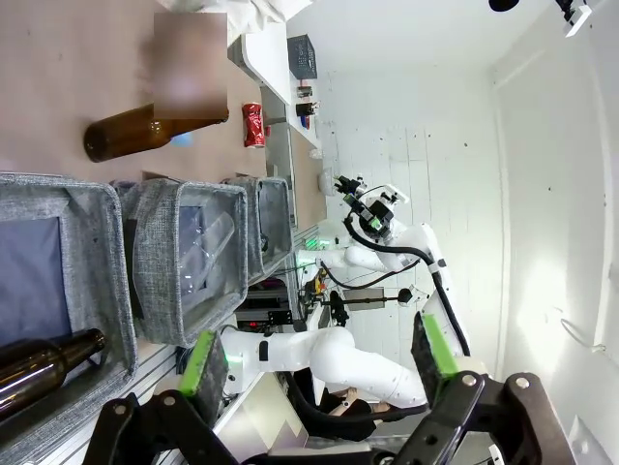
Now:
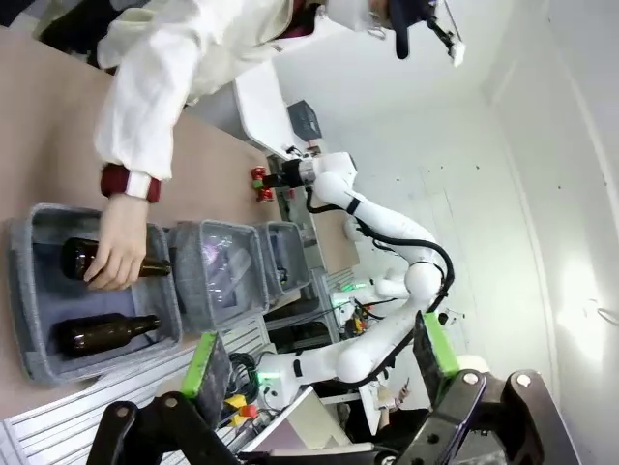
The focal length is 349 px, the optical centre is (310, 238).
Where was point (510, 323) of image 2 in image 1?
[465, 306]
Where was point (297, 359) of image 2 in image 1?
[265, 341]
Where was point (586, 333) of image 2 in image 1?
[542, 338]
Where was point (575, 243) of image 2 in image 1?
[553, 249]
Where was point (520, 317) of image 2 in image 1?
[476, 303]
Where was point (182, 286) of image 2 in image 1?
[140, 281]
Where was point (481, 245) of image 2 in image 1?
[452, 223]
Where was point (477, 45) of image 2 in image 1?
[501, 24]
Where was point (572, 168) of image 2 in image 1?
[570, 175]
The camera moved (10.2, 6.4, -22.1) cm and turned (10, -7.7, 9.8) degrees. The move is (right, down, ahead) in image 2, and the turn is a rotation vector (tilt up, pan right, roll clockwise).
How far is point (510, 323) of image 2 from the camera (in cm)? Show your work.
Same point in image 1: (465, 306)
Lens distortion: too large to triangulate
Depth by eye ~ 331.5 cm
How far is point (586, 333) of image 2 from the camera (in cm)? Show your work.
Same point in image 1: (542, 338)
Lens distortion: too large to triangulate
Depth by eye ~ 220.3 cm
